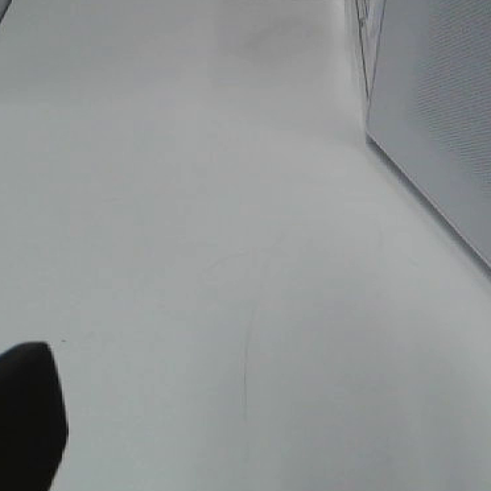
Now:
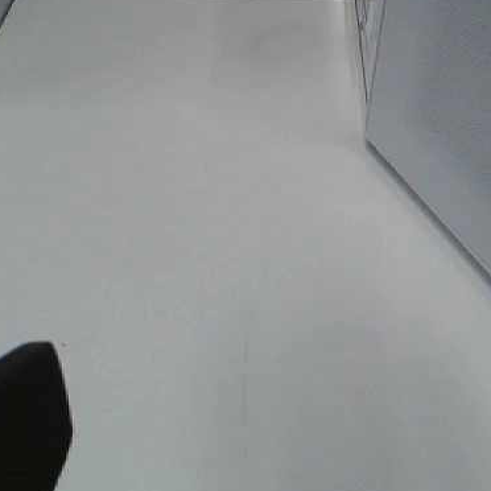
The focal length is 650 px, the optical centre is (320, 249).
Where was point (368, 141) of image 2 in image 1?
[369, 137]
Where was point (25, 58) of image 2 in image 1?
[25, 56]
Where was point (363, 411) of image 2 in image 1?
[364, 408]
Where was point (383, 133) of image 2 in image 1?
[384, 130]
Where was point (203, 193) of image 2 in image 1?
[204, 190]
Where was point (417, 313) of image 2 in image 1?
[419, 310]
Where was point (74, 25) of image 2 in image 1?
[73, 23]
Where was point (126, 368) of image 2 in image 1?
[126, 367]
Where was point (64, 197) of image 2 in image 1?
[63, 195]
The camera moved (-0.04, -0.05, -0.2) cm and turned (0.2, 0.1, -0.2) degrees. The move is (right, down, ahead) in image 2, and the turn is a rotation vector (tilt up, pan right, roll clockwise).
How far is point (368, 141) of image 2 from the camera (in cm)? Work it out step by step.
In image 1: (369, 137)
Lens distortion: small
Without the rotation = (369, 137) rotated by (-0.2, -0.1, 0.2) degrees = (368, 140)
Parallax in y = 140 − 141 = -1 px, too small to triangulate
Depth ≈ 54.8 cm
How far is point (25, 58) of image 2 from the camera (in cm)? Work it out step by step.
In image 1: (25, 56)
Lens distortion: small
Without the rotation = (25, 56) rotated by (-0.2, -0.1, 0.2) degrees = (25, 57)
Parallax in y = 57 − 58 = -1 px, too small to triangulate
Depth ≈ 60.4 cm
